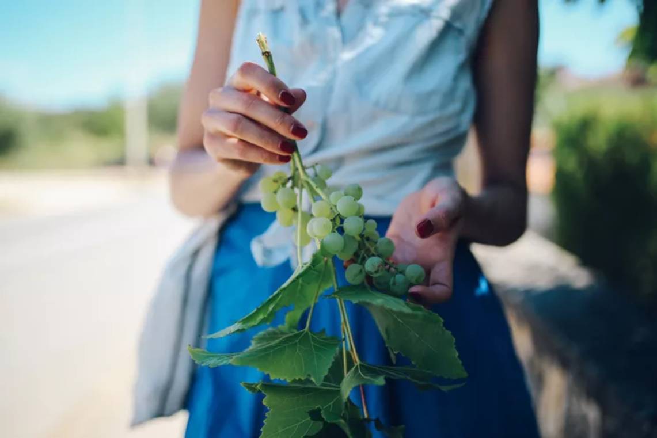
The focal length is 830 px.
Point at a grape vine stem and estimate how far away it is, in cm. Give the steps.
Pixel: (321, 193)
Edges: (261, 33), (366, 416)
Apparent size = √((366 - 261)² + (416 - 33)²) = 397 px
Physical size ≈ 29.7 cm
Depth = focal length · physical size / apparent size = 830 · 29.7 / 397 = 62.1 cm
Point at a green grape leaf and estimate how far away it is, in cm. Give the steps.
Pixel: (281, 354)
Edges: (192, 357), (336, 352)
Apparent size = √((336 - 192)² + (357 - 352)²) = 144 px
Physical size ≈ 10.0 cm
Depth = focal length · physical size / apparent size = 830 · 10.0 / 144 = 57.6 cm
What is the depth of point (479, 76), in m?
0.904
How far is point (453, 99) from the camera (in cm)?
84.3
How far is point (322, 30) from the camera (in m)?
0.839
